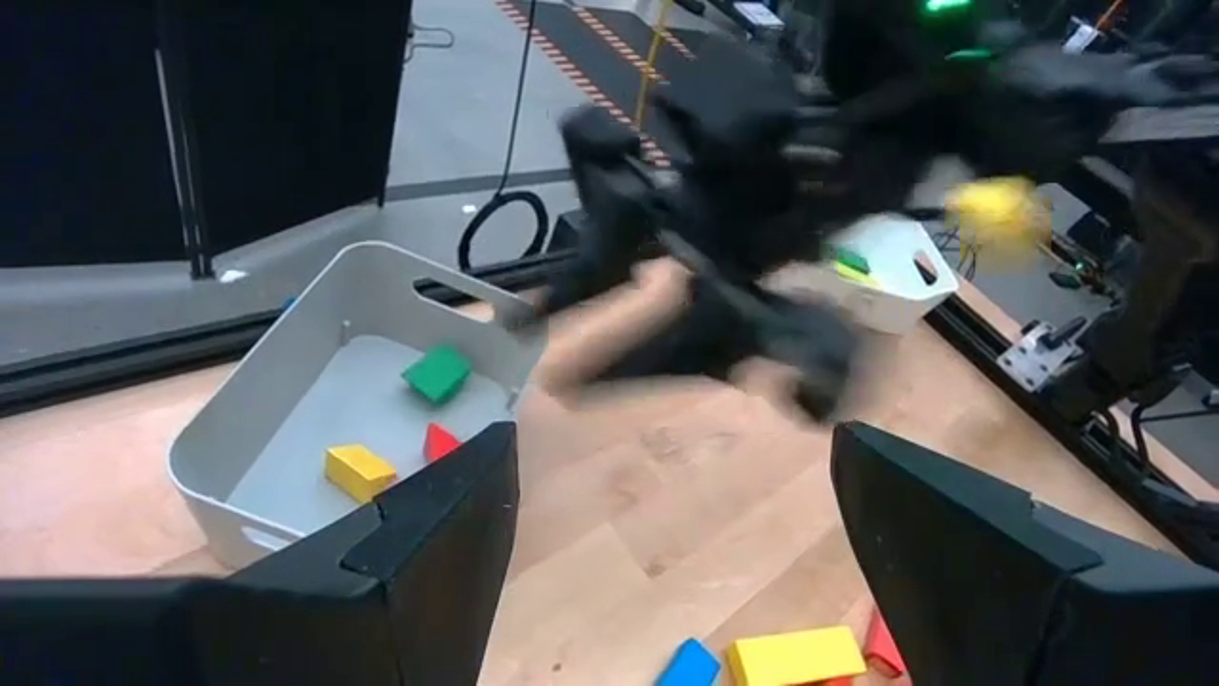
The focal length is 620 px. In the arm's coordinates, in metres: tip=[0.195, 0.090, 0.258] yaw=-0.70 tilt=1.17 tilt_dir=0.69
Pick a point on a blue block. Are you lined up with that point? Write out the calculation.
Blue block: pixel (696, 656)
Where the gripper would land if it went straight down: below the image
Gap right in the image ≈ 0.144 m
Gap up in the image ≈ 0.062 m
Image right, in the arm's axes = (cos(yaw), sin(yaw)) = (cos(-0.70), sin(-0.70)) = (0.765, -0.644)
Image up, in the arm's axes = (-sin(yaw), cos(yaw)) = (0.644, 0.765)
Move = gap right × image right + gap up × image up = 0.144 × (0.765, -0.644) + 0.062 × (0.644, 0.765) = (0.150, -0.045) m
Goal = tip + move = (0.195, 0.090) + (0.150, -0.045) = (0.345, 0.045) m
Distance to move = √(0.150² + (-0.045)²) = 0.157 m
Lined up (within 0.02 m)? 0.157 ≥ 0.02, so no
